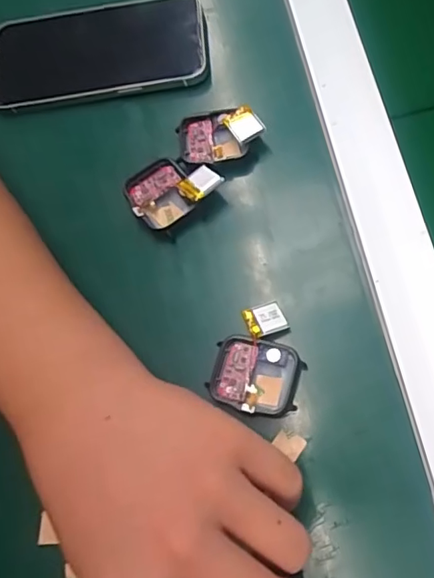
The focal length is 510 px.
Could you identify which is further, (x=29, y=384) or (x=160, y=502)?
(x=29, y=384)

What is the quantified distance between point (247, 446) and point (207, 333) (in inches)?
3.34

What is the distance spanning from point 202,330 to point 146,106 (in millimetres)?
167

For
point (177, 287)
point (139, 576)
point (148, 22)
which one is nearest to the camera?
point (139, 576)

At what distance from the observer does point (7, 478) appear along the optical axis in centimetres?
31.2

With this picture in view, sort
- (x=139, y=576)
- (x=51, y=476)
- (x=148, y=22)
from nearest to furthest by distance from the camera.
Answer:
(x=139, y=576) < (x=51, y=476) < (x=148, y=22)

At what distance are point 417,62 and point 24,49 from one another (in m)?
0.512

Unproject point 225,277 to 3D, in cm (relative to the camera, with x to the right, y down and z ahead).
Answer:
(0.7, -0.7, 29.7)

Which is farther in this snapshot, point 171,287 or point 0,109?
point 0,109

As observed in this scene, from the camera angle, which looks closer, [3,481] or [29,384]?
[29,384]

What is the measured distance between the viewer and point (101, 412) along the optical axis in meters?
0.223

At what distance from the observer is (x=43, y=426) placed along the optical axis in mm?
229

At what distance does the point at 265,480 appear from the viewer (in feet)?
0.697

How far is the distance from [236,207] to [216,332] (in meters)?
0.080

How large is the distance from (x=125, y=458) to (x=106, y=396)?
30 mm

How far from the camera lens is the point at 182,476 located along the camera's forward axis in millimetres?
199

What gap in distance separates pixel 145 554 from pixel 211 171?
0.654 ft

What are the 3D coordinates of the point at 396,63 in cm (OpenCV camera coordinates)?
(25.2, -31.4, 66.4)

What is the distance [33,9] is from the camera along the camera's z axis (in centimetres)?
38.4

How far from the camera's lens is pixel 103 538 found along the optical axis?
198mm

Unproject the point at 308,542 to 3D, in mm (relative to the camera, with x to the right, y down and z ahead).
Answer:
(39, 106, 210)

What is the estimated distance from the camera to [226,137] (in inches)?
12.77

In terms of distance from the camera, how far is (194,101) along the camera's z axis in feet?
1.150
